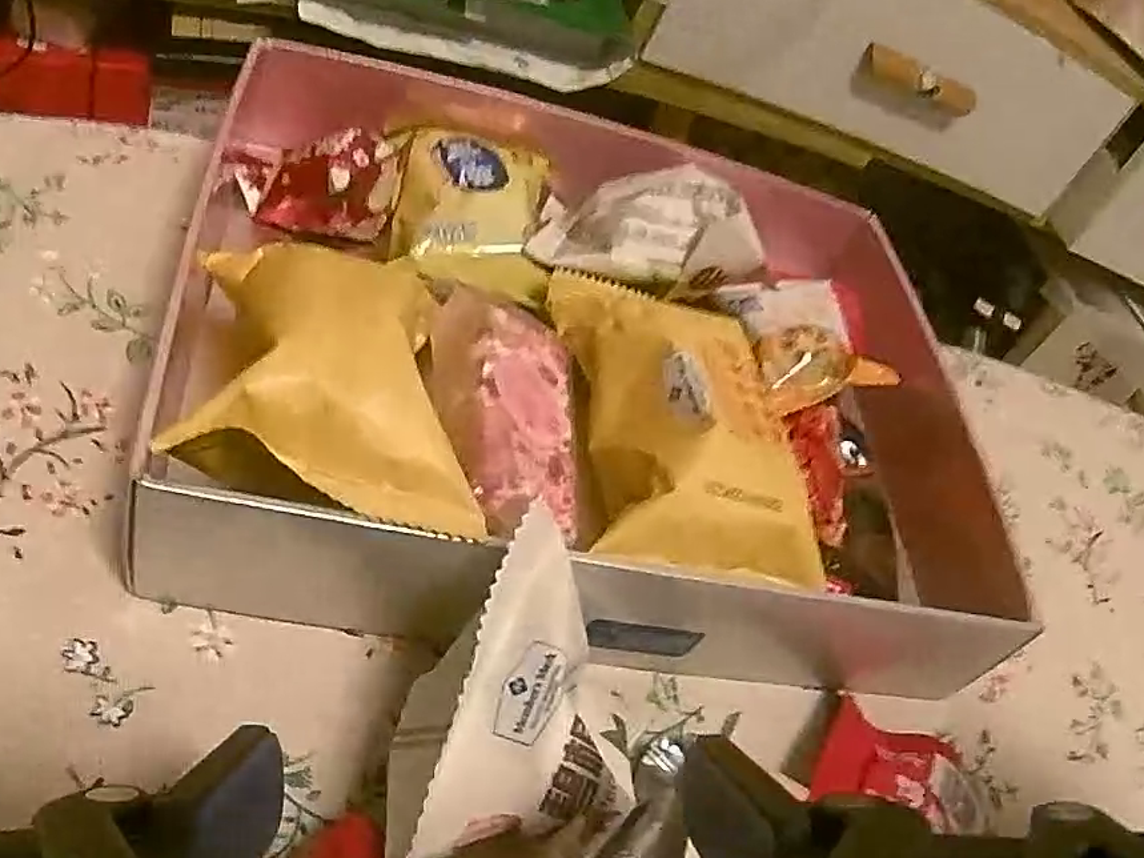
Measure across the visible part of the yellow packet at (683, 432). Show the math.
Real size ≈ 5.2 cm
Edges: (589, 449), (772, 416)
Size in the image = √((772 - 589)² + (449 - 416)²) = 186 px
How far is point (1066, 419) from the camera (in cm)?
43.0
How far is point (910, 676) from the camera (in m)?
0.27
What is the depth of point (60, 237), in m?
0.28
